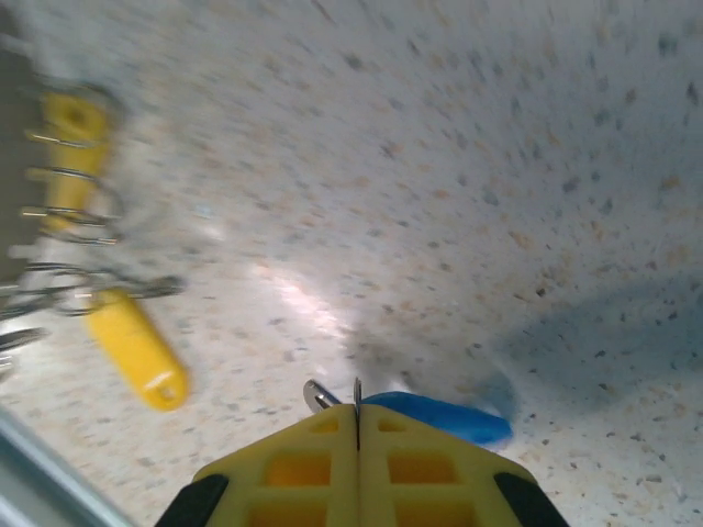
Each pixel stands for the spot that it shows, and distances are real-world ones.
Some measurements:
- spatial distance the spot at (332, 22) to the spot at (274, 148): 36 mm
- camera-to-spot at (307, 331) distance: 131 mm
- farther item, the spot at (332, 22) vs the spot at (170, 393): the spot at (170, 393)
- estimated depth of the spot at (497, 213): 110 mm
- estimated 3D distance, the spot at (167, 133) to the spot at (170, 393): 87 mm
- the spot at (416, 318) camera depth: 121 mm
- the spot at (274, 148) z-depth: 122 mm
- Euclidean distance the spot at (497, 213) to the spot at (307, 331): 64 mm
